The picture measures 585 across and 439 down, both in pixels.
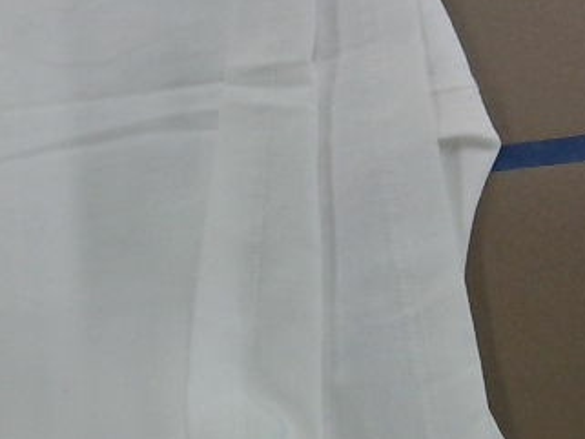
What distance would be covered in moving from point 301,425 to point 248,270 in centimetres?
6.1

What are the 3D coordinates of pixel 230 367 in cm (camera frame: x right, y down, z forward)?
(-2.3, 5.6, 32.2)

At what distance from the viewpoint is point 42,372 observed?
344 mm

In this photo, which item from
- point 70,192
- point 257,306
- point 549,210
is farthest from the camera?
point 70,192

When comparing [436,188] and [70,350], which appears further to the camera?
[70,350]

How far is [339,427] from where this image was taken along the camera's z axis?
30.6cm

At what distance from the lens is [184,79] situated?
35.5 centimetres

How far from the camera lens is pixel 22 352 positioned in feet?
1.144

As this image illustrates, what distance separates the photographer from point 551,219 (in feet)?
0.988

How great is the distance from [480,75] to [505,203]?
0.051 metres

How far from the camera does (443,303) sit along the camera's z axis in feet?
0.996

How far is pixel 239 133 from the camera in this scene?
0.342m

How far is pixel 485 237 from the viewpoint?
1.008 feet

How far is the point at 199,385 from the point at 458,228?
0.114m

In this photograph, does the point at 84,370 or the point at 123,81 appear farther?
the point at 123,81

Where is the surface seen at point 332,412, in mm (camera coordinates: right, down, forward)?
(15, 70, 307)

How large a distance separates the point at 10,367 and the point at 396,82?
19.1 cm

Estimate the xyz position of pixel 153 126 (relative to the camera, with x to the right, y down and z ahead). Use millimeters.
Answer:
(-57, -39, 354)

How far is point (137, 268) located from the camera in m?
0.341

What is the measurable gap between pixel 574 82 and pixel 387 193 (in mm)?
82

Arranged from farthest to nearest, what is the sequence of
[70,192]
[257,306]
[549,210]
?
[70,192] > [257,306] > [549,210]

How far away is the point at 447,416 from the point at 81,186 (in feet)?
0.575

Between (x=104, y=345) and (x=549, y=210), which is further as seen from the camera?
(x=104, y=345)
